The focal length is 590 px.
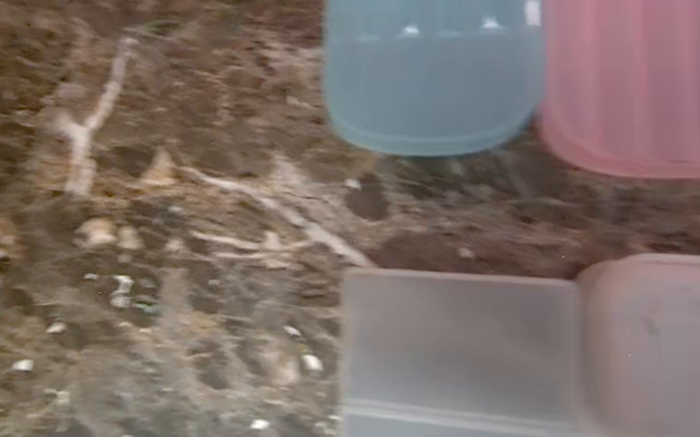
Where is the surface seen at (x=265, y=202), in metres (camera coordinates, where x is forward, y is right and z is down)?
(0.236, -0.035, -0.006)

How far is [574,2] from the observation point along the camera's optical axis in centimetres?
23.1

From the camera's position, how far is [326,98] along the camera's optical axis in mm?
226

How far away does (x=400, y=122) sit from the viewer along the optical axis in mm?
224

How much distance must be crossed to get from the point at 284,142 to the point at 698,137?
0.451 feet

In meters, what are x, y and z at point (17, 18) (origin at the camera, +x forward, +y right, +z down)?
(0.248, -0.158, -0.089)

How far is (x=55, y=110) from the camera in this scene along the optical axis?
0.241 metres

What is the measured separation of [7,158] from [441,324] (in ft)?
0.633

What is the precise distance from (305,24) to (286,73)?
0.022 metres

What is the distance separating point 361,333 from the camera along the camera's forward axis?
225 mm

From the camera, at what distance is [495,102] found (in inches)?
8.84

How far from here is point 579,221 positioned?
9.32 inches

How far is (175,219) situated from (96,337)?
55 millimetres

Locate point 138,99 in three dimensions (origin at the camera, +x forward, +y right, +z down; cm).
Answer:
(24.2, -9.2, -4.8)

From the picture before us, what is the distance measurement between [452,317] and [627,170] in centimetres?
7.5

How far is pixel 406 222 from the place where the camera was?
0.236 metres

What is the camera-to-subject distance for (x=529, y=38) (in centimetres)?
22.8

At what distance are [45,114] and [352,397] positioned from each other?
0.171 meters
